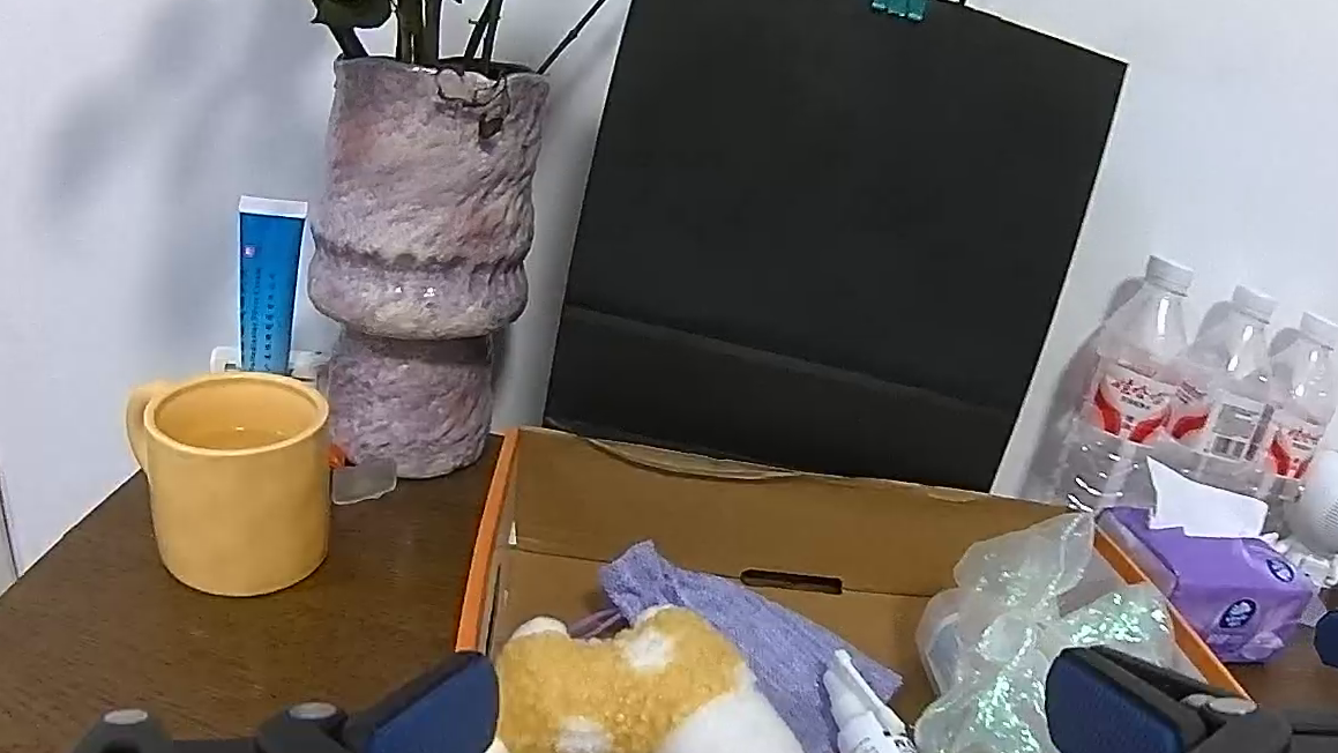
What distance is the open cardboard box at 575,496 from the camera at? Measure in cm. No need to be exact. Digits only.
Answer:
44
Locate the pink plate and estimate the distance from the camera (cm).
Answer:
not in the image
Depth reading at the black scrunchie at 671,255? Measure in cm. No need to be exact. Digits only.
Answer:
not found
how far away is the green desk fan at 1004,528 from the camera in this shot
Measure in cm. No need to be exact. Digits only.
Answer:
not in view
